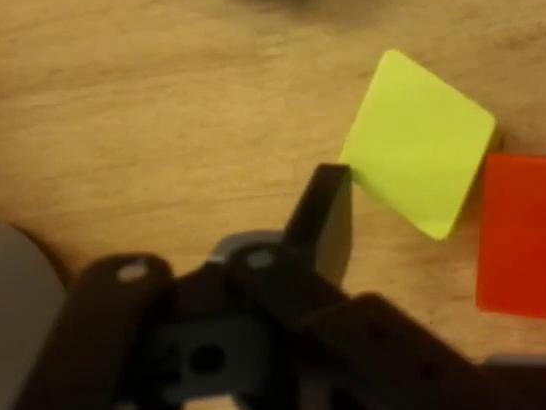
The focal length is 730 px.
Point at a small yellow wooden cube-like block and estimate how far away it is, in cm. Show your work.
Pixel: (421, 134)
Edges: (390, 205), (444, 82)
Span in the image = sqrt((444 - 390)^2 + (205 - 82)^2) = 134 px
Physical span: about 2.9 cm
Depth = focal length * physical span / span in the image = 730 * 2.9 / 134 = 15.8 cm
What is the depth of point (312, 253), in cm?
12.1
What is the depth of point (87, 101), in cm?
20.9
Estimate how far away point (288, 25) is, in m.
0.20
